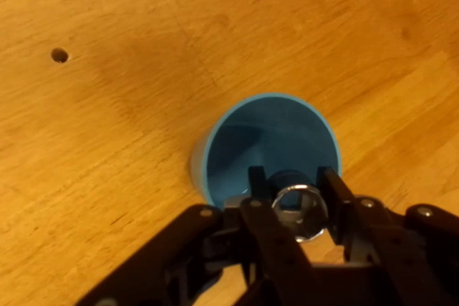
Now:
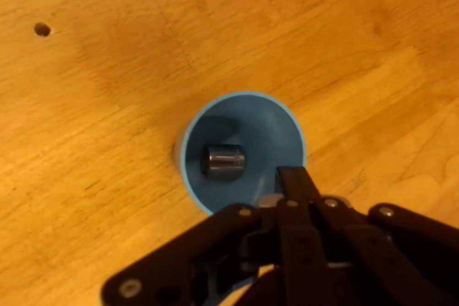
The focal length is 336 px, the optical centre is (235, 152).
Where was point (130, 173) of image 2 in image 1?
[157, 203]
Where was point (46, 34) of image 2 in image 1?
[64, 60]
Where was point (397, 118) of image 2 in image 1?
[434, 126]
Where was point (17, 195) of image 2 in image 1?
[38, 235]
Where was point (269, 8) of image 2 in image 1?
[293, 19]
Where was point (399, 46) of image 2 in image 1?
[429, 50]
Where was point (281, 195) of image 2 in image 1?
on the gripper
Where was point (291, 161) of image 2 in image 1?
moved
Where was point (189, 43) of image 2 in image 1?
[213, 61]
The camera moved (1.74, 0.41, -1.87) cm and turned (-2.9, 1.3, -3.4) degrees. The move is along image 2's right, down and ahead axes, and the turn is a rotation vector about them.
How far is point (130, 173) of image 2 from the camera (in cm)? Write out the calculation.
Same point in image 1: (157, 203)
Lens distortion: small
With the camera's turn undone = (157, 203) rotated by (2.9, -1.3, 3.4) degrees = (147, 181)
Disparity in x = 147 - 130 = 17 px
Pixels from centre = 147 - 235 = -88 px
Depth = (focal length * move right - pixels from centre * move ahead) / disparity = (336 * 1.74 - (-88) * (-1.87)) / 17 = (584.64 - 164.56) / 17 = 420.08 / 17 = 24.7 cm
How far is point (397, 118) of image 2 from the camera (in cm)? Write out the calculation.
Same point in image 1: (434, 126)
Lens distortion: small
With the camera's turn undone = (434, 126) rotated by (2.9, -1.3, 3.4) degrees = (426, 121)
Disparity in x = 426 - 397 = 29 px
Pixels from centre = 426 - 235 = 191 px
Depth = (focal length * move right - pixels from centre * move ahead) / disparity = (336 * 1.74 - 191 * (-1.87)) / 29 = (584.64 - (-357.17)) / 29 = 941.81 / 29 = 32.5 cm
